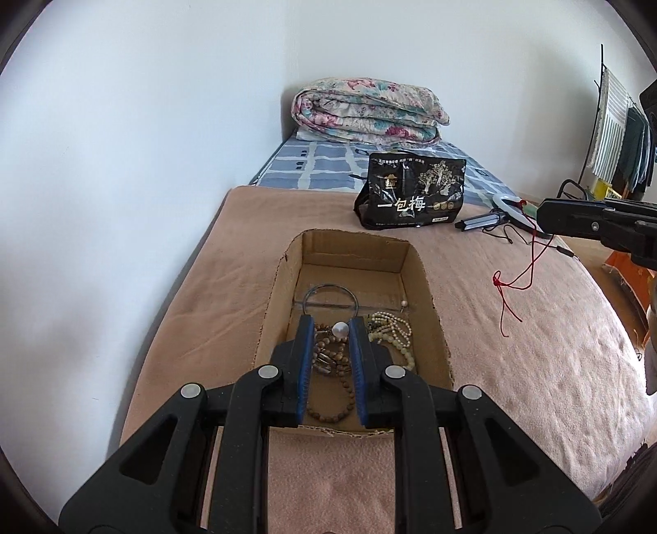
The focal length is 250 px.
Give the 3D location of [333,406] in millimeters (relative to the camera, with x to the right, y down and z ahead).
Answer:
(4, 147, 222)

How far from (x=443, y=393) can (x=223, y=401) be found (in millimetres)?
72

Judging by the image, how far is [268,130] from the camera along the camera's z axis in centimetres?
83.2

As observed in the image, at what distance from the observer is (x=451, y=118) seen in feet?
4.491

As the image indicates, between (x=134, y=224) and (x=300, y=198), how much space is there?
374mm

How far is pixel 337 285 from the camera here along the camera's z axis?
35.0 centimetres

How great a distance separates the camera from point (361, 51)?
1.128 m

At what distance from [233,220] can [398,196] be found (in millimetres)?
325

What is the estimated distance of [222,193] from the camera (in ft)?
1.689

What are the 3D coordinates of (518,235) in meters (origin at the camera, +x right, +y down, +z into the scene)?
(0.493, -0.062, 0.525)

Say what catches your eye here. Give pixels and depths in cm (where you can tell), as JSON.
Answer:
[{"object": "clothes rack", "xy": [616, 136]}, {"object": "black bag", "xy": [412, 193], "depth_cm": 46.8}, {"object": "brown bead bracelet", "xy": [331, 405]}]

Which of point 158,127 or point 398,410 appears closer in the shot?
point 398,410

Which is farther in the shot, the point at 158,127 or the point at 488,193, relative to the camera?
the point at 488,193

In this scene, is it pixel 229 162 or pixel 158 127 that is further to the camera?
pixel 229 162

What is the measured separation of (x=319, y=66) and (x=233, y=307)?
4.926 ft

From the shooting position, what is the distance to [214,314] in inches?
12.03

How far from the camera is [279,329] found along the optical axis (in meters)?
0.267

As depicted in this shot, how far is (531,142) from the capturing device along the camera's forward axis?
53.87 inches
